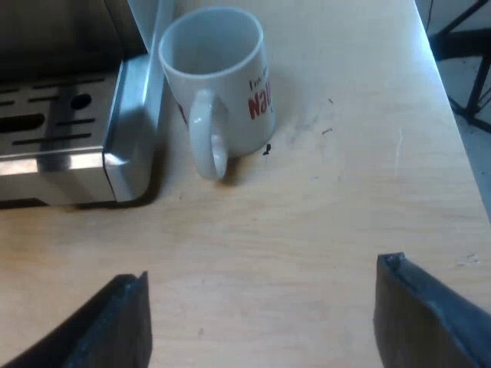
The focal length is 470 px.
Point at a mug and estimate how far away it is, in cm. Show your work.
Position in the image: (231, 107)
Edges: (178, 105), (268, 74)
Size in pixels = √((268 - 178)² + (105 - 74)²) = 95 px
True size ≈ 7.6 cm
Depth = focal length · true size / size in pixels = 470 · 7.6 / 95 = 37.6 cm
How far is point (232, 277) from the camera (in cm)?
35.2
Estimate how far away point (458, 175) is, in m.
0.37
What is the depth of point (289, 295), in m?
0.34
